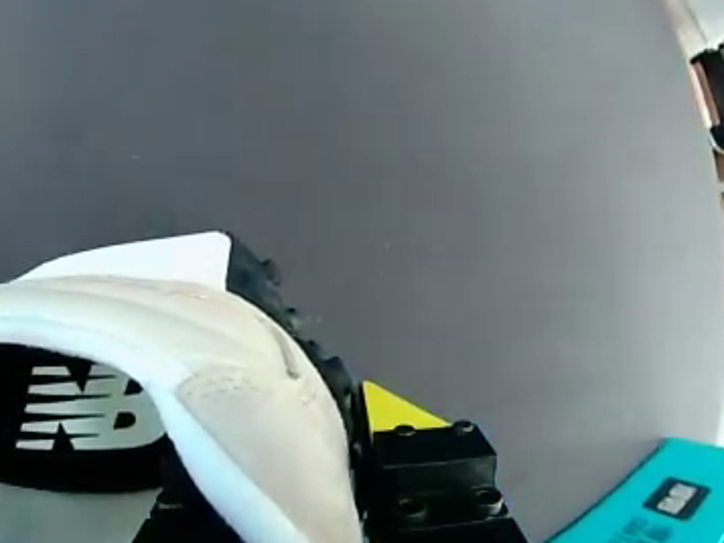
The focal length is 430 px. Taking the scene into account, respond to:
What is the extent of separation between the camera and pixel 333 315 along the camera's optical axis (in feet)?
0.72

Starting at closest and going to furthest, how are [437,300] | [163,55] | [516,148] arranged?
[163,55]
[437,300]
[516,148]

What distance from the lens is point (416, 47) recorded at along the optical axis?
24.3 cm

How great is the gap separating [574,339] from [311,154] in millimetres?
235

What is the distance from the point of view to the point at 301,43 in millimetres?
213

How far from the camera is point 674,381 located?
0.38 meters

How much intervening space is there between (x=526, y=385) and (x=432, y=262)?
11.7 centimetres

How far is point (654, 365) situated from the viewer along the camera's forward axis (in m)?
0.35

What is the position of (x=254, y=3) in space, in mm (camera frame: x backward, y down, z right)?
(-201, -150, -59)

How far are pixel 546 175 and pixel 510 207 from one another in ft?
0.16

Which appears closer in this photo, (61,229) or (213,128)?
(61,229)

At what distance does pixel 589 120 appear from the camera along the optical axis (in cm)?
31.3

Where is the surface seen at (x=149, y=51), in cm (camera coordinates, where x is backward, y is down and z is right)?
(-17.9, -11.1, -10.9)

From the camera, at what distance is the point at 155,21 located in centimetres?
17.9

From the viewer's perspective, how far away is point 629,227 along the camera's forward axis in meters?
0.33

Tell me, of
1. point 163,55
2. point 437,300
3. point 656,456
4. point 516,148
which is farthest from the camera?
point 656,456

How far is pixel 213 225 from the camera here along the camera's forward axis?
195mm

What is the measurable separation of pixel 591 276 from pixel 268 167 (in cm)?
25.5

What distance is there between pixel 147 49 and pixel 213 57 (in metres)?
0.04

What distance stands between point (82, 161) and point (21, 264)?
0.06 meters

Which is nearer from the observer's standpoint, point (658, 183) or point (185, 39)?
point (185, 39)

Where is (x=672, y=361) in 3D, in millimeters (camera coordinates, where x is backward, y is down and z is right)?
(-375, 109, 340)

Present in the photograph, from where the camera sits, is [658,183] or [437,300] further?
[658,183]
